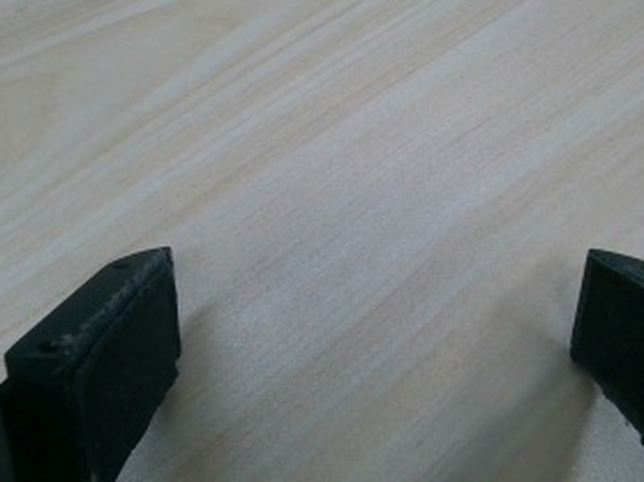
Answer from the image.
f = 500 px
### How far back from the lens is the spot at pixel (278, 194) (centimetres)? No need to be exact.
Roughly 12 cm

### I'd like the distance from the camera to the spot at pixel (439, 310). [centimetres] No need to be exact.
Roughly 11 cm

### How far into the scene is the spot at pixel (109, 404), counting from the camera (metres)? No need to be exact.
Roughly 0.07 m

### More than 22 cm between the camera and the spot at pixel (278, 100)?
No

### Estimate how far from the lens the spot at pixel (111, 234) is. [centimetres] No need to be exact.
Roughly 12 cm

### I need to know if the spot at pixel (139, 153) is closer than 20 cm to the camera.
Yes

